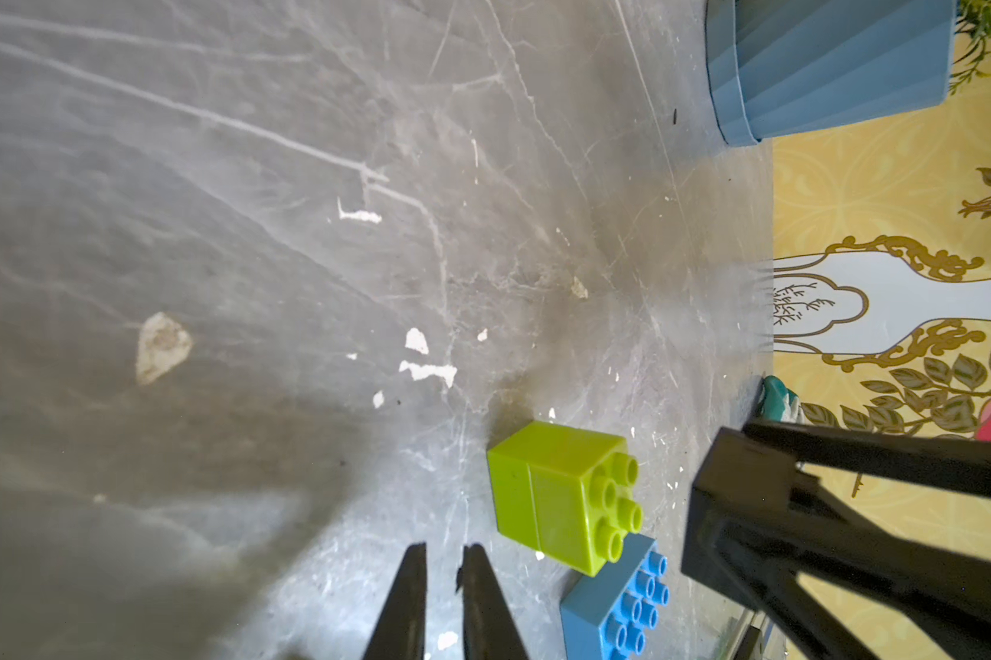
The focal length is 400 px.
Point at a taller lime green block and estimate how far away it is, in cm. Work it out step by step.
Location: (564, 473)
Opposite edges: (492, 485), (642, 513)
Apparent size = √((642 - 492)² + (513 - 485)²) = 153 px
Actual size ≈ 5.0 cm
Depth = focal length × actual size / apparent size = 400 × 5.0 / 153 = 13.1 cm
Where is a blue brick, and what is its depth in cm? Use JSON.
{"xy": [608, 610], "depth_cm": 17.3}
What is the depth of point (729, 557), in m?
0.099
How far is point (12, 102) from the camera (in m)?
0.067
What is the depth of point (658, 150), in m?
0.257
